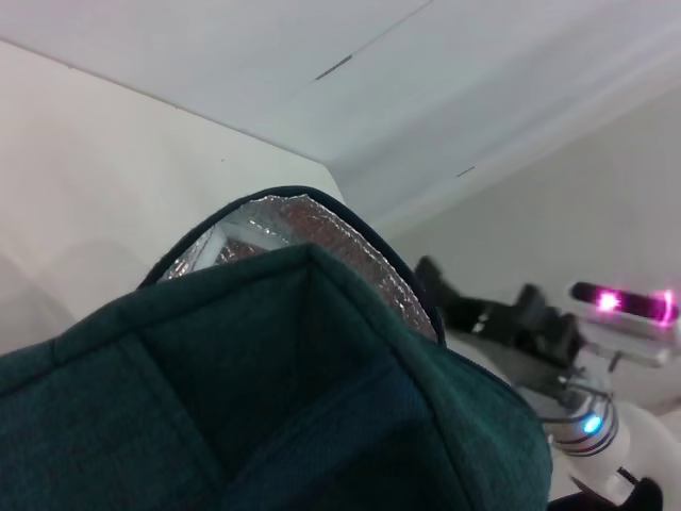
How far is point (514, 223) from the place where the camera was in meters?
1.45

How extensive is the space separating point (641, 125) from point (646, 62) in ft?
0.96

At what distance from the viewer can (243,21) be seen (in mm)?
516

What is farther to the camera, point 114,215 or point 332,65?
point 332,65

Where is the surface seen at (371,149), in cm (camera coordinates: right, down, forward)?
(5.6, -15.9, 94.3)

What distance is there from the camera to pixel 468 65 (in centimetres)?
79.4

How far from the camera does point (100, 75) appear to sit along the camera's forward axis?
50.2cm

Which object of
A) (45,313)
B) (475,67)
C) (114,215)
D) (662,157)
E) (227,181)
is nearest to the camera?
(45,313)

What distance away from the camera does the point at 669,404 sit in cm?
142.3

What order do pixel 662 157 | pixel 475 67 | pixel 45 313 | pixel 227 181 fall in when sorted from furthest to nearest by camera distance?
pixel 662 157, pixel 475 67, pixel 227 181, pixel 45 313

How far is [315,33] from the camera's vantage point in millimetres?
579

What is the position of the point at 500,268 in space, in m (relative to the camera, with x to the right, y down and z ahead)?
(0.380, 0.024, 1.479)

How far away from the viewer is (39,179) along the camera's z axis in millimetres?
395

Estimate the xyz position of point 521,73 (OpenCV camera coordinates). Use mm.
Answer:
(259, -254, 898)

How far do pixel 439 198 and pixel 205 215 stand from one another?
2.971 feet

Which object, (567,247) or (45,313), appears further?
(567,247)

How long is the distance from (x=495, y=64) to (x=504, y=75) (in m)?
0.06

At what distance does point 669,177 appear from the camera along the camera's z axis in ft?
4.43

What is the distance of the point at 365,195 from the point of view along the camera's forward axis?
1.16 meters

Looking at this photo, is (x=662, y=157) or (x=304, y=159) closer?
(x=304, y=159)

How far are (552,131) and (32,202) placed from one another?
1083mm

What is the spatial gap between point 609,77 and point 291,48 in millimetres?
721

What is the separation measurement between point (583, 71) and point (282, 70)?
586mm
